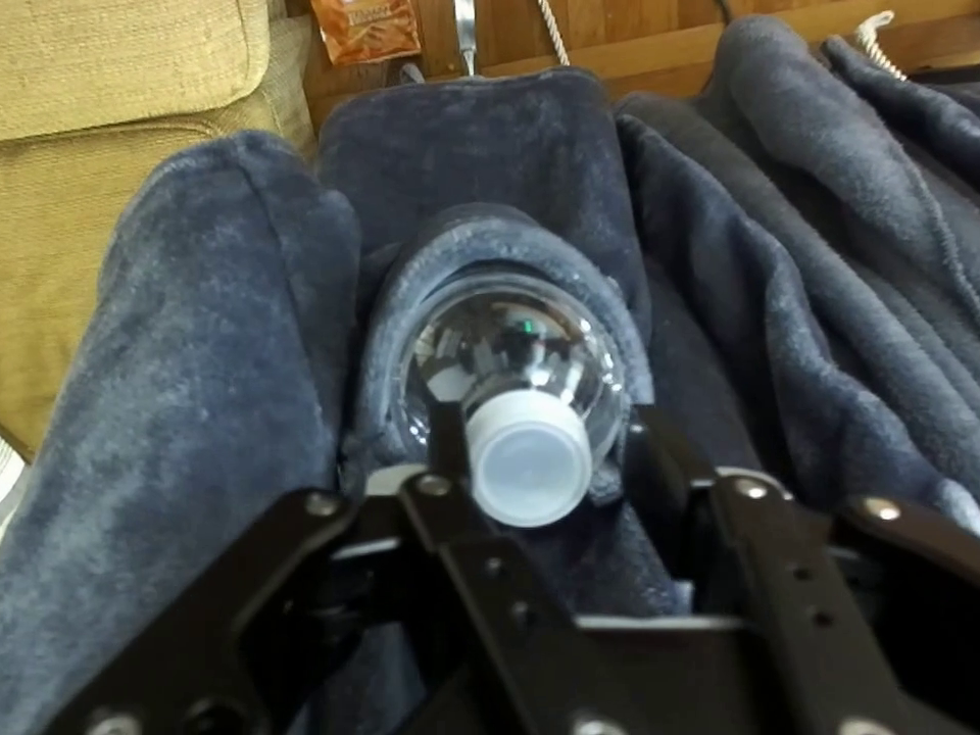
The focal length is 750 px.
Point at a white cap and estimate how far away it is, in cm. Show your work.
Pixel: (530, 447)
Edges: (523, 389), (537, 526)
Size in the image = sqrt((537 - 523)^2 + (526 - 389)^2) = 138 px
Actual size ≈ 3.0 cm
Depth = focal length * actual size / size in the image = 750 * 3.0 / 138 = 16.3 cm
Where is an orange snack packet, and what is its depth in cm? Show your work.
Pixel: (366, 39)
Edges: (322, 32), (418, 32)
Size in the image = 418 - 322 = 96 px
Actual size ≈ 13.7 cm
Depth = focal length * actual size / size in the image = 750 * 13.7 / 96 = 107.0 cm
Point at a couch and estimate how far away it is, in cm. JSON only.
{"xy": [54, 90], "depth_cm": 69.0}
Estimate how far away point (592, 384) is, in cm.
19.1
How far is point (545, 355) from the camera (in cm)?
18.9
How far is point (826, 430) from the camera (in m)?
0.267
